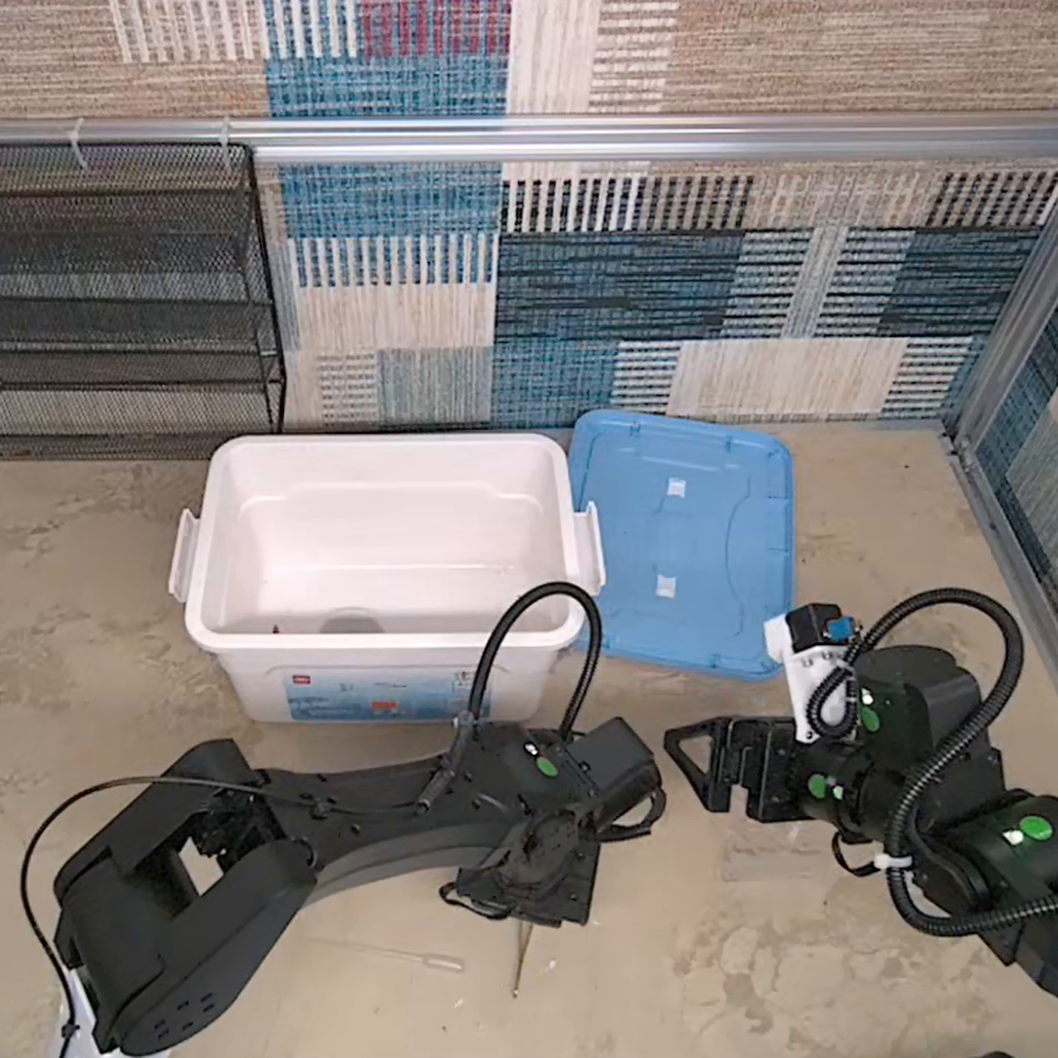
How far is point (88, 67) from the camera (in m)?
0.93
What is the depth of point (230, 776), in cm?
51.4
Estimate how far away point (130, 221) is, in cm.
105.9
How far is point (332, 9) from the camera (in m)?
0.90
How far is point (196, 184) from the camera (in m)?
1.02
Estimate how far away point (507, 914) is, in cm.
76.1
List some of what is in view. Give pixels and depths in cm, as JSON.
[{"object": "black wire shelf rack", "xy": [48, 294], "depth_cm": 112.2}]
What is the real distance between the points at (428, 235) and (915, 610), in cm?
61.5
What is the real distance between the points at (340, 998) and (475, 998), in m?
0.11
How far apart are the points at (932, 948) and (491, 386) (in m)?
0.71
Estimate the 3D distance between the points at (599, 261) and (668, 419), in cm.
24.3
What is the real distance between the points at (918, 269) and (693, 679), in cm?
51.2
